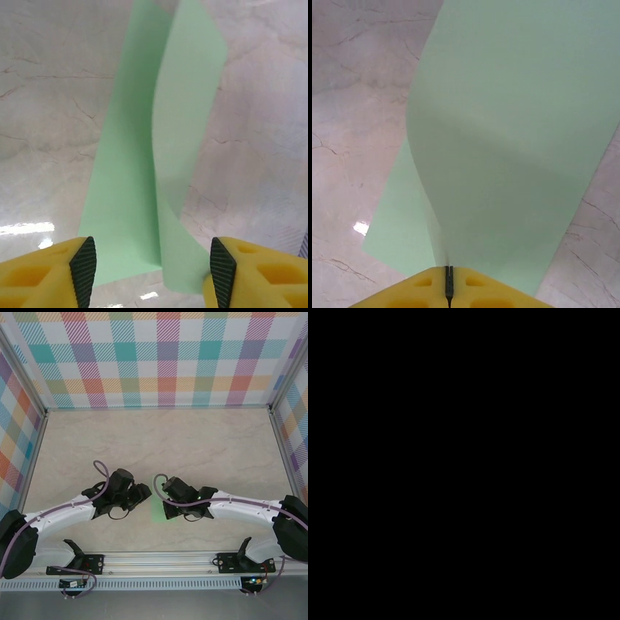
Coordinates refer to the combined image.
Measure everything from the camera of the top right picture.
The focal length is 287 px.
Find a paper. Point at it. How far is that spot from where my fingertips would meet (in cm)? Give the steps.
Where the fingertips would meet: pixel (450, 283), depth: about 9.3 cm
Paper: pixel (529, 131), depth: about 14.5 cm
Ahead = object depth - fingertip depth = 14.5 - 9.3 = 5.2 cm
Right of the fingertips: about 4.1 cm
Down from the fingertips: about -5.8 cm
Total distance = sqrt(ahead^2 + right^2 + down^2) = sqrt(5.2^2 + 4.1^2 + (-5.8)^2) = 8.8 cm
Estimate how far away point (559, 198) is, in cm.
14.2
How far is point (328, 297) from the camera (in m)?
0.179
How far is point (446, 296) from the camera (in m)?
0.070
